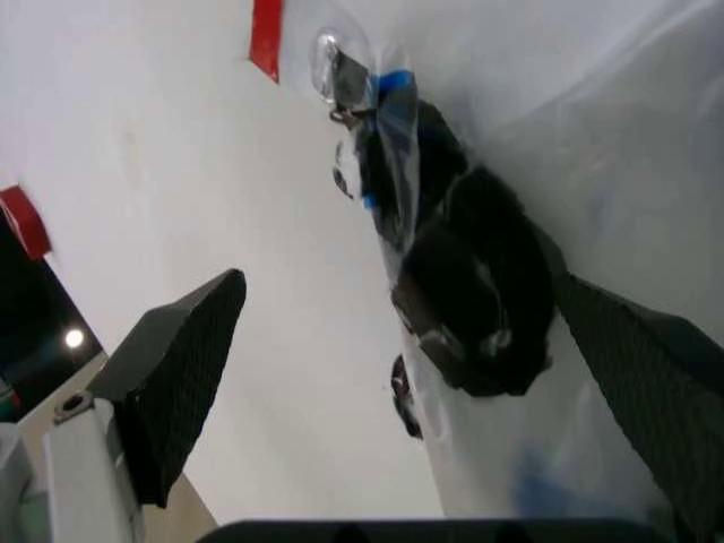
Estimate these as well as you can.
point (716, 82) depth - 0.131 metres
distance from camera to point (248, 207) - 0.338 metres
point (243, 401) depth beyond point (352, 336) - 0.185 metres
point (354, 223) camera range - 0.265 metres
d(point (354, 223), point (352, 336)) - 0.081 metres
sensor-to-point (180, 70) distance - 0.327 metres
